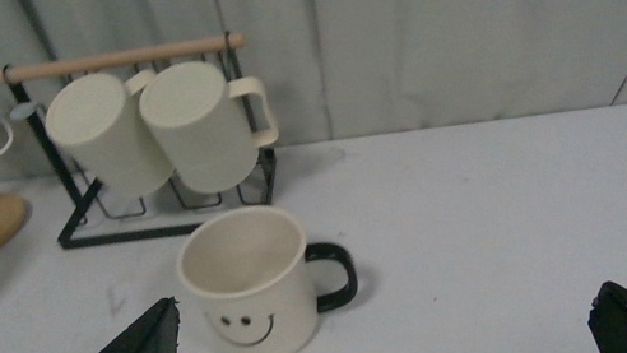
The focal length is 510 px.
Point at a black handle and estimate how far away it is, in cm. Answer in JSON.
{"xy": [338, 298], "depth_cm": 39.7}
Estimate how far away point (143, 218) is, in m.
0.542
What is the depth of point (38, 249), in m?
0.538
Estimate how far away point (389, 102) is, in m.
0.578
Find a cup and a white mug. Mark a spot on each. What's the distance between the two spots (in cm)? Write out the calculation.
Cup: pixel (241, 263), depth ≈ 42.1 cm
White mug: pixel (94, 120), depth ≈ 41.7 cm
Gap across the image ≈ 16.9 cm
Depth gap = 42.1 − 41.7 = 0.4 cm
Total distance = √(gap across the image² + depth gap²) = √(16.9² + 0.4²) = 16.9 cm
